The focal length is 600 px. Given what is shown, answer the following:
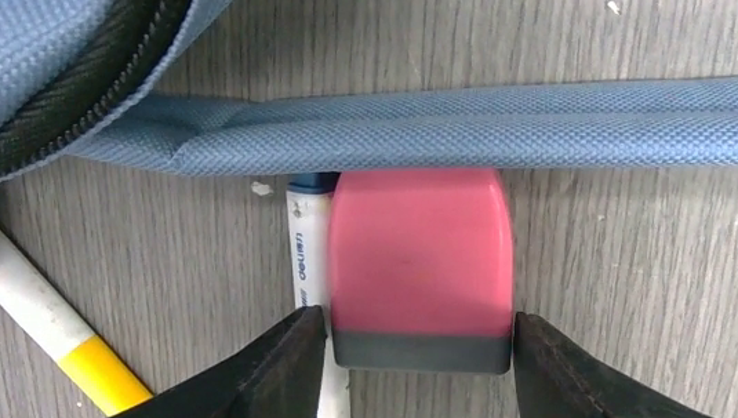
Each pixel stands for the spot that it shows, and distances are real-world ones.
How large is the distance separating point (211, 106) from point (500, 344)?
9.1cm

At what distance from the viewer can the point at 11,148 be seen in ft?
0.271

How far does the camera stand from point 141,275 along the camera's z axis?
0.579 feet

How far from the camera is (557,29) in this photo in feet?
0.448

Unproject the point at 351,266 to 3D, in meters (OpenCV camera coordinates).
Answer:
(-0.004, 0.013, 0.137)

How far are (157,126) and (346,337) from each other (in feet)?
0.203

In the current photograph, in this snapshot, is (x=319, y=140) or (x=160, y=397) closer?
(x=160, y=397)

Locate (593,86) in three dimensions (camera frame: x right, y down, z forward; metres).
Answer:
(0.052, -0.028, 0.135)

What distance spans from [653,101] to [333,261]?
8.1 cm

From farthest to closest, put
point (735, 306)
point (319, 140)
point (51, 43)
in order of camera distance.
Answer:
point (735, 306)
point (319, 140)
point (51, 43)

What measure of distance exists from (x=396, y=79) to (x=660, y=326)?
91 millimetres

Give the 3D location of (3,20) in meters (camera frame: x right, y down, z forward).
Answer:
(-0.043, -0.022, 0.077)

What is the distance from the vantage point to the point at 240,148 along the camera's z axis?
120 mm

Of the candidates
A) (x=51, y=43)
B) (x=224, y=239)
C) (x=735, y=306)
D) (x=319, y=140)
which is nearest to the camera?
(x=51, y=43)

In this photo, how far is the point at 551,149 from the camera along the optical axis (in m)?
0.110

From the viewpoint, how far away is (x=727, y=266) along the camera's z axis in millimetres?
138

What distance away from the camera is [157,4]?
0.257 ft

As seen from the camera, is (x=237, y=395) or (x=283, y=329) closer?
(x=237, y=395)

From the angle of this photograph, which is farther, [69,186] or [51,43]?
[69,186]

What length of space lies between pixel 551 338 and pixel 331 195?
6.0 cm

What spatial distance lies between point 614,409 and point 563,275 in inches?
2.80

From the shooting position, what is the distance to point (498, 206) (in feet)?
0.420

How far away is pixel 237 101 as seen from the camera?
0.516 ft
